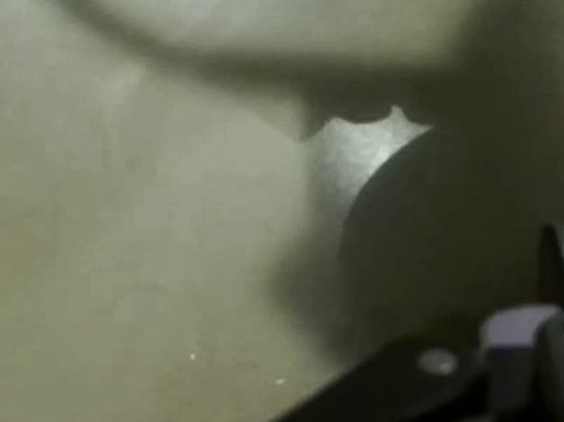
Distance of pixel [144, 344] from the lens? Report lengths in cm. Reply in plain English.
From the lens, pixel [144, 344] is about 21.3 centimeters away.
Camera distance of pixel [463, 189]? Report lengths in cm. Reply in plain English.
In this image, the depth of pixel [463, 189] is roughly 19.7 centimeters.
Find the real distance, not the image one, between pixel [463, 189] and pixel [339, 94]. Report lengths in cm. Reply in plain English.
Pixel [339, 94] lies at a distance from pixel [463, 189] of about 3.1 centimeters.
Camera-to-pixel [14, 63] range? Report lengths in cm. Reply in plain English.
Looking through the camera, pixel [14, 63] is about 19.0 centimeters away.
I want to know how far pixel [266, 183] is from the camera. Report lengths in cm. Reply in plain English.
The range from the camera to pixel [266, 183] is 19.8 centimeters.
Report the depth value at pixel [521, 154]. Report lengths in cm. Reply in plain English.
Along the camera's viewing axis, pixel [521, 154] is 19.4 centimeters out.
